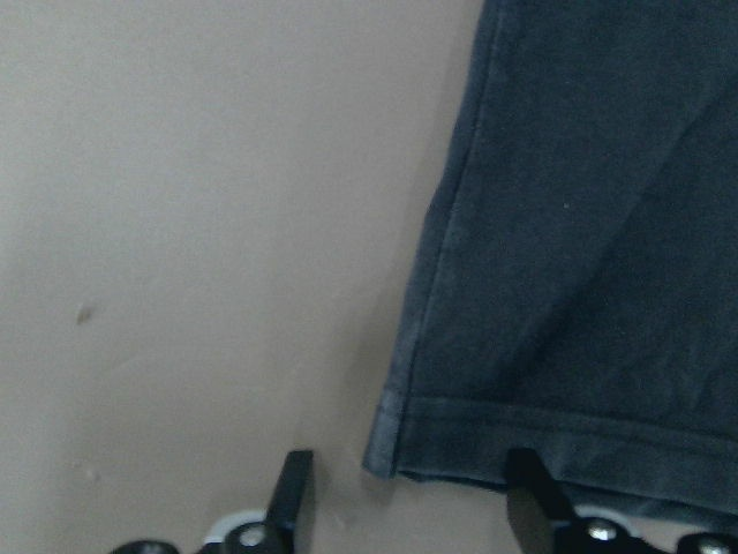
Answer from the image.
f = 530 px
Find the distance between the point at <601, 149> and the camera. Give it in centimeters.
Roughly 15 cm.
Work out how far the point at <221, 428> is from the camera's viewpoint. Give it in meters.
Roughly 0.15 m.
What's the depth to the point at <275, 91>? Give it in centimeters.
Roughly 15 cm.
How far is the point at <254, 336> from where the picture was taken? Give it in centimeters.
Roughly 15 cm.
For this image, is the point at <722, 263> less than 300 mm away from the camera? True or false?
True.
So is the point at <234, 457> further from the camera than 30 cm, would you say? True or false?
False.
